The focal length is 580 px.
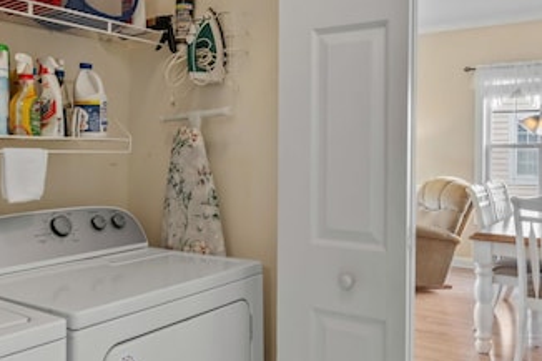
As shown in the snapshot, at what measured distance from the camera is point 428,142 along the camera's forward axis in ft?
22.5

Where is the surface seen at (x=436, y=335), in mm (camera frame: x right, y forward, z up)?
(1119, 4066, -1053)

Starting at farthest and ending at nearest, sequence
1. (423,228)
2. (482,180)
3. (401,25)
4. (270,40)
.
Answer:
1. (482,180)
2. (423,228)
3. (270,40)
4. (401,25)

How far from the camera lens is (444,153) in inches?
267

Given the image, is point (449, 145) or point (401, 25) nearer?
point (401, 25)

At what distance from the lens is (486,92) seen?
6.49m

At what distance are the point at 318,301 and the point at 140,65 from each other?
113 centimetres

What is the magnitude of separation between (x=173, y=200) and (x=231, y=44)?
0.57 metres

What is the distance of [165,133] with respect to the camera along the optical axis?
2124mm

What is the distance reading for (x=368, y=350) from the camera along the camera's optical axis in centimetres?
162

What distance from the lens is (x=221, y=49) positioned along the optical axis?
1927 millimetres

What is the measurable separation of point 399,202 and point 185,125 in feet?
2.80

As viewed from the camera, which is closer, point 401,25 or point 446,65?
point 401,25

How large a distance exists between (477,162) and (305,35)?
5.35 metres

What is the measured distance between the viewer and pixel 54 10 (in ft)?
5.24

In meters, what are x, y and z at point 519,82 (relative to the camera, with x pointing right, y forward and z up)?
(2.59, 6.26, 1.04)

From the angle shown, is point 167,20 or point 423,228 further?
point 423,228

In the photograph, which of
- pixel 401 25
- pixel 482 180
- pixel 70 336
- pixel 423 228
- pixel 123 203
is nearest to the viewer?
pixel 70 336

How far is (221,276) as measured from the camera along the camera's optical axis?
164cm

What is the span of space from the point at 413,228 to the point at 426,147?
5500 millimetres

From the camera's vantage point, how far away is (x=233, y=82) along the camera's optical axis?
6.38ft

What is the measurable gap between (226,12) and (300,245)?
84 cm

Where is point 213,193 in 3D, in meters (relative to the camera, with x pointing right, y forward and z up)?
(-0.20, 1.94, -0.04)
